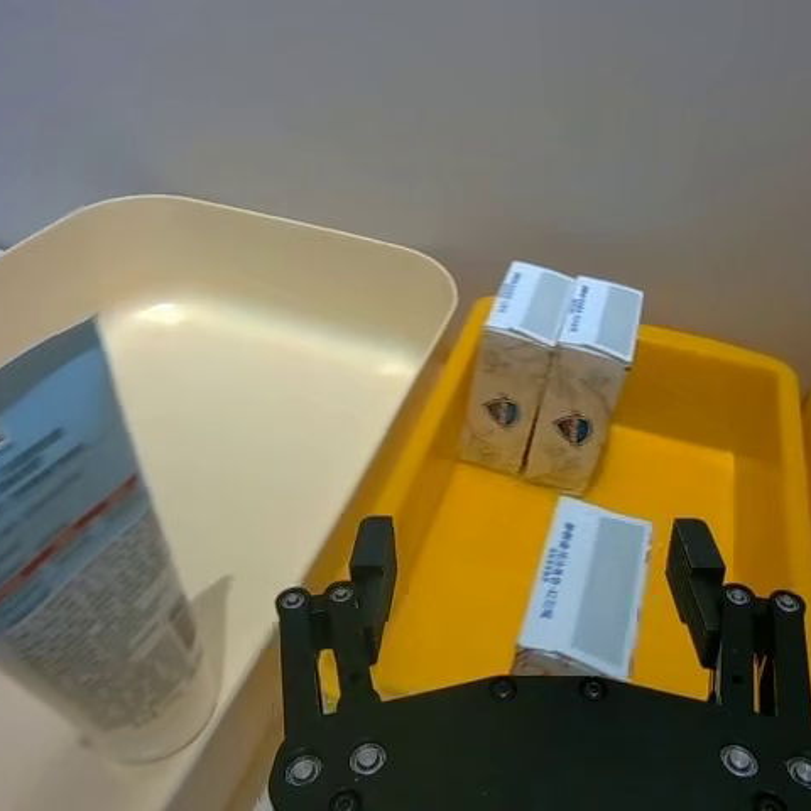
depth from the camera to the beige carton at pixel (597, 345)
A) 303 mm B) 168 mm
A

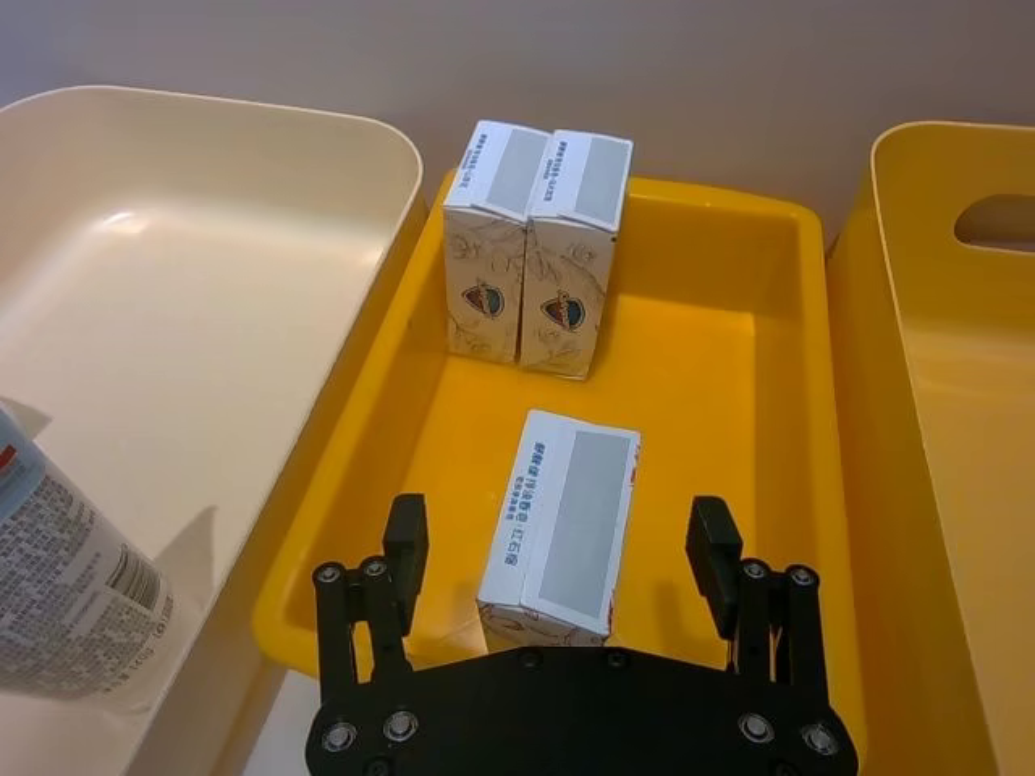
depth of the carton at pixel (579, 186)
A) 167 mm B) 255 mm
B

